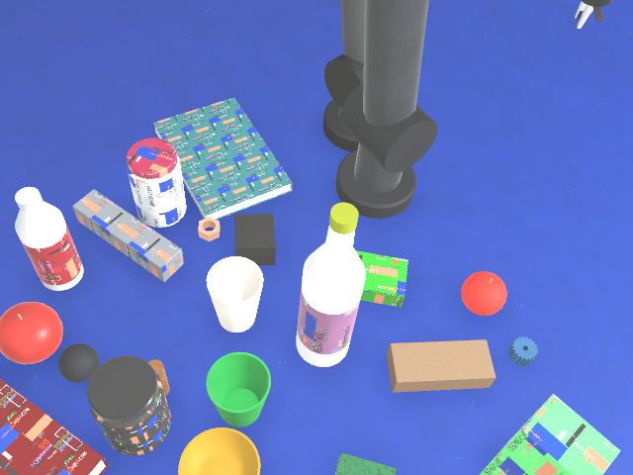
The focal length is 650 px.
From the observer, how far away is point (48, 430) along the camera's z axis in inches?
31.49

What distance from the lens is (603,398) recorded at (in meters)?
0.915

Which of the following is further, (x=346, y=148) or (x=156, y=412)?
(x=346, y=148)

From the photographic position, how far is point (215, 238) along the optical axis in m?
1.026

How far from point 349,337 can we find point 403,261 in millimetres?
171

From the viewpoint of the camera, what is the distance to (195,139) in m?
1.120

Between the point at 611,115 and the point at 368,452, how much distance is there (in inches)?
32.84

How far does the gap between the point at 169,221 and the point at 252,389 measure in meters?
0.307

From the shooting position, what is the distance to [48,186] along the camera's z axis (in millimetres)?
1065

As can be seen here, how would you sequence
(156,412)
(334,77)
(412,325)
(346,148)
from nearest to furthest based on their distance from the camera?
(156,412), (412,325), (334,77), (346,148)

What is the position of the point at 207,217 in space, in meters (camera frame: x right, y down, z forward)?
(-0.173, -0.032, 1.035)

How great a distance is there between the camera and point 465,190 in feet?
3.687

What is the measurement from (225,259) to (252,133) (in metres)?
0.329

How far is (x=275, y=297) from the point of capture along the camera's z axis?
0.973 m

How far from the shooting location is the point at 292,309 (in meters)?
0.963

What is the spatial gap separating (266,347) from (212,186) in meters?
0.293

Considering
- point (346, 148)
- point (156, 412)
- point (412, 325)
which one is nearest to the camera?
point (156, 412)

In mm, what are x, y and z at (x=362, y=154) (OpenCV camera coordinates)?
(72, -129, 1017)

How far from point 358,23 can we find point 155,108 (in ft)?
1.372

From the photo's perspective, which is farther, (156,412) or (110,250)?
(110,250)

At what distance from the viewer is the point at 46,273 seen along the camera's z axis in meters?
0.916

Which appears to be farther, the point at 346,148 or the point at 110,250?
the point at 346,148

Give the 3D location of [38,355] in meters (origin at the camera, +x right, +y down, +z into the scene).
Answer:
(-0.361, 0.153, 0.846)
